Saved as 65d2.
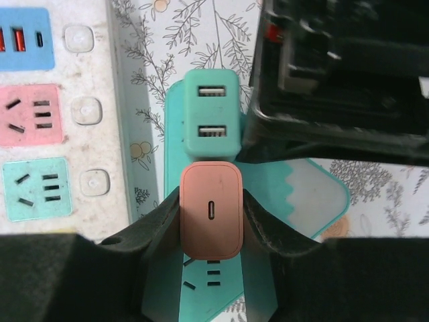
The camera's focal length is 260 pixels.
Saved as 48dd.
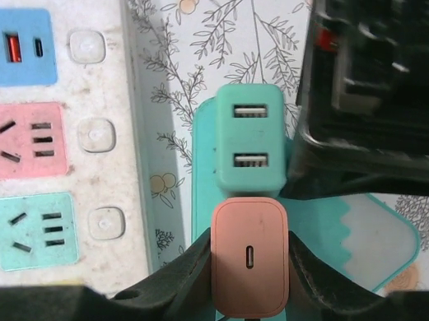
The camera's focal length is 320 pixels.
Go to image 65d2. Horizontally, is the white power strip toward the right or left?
left

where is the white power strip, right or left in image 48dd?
left

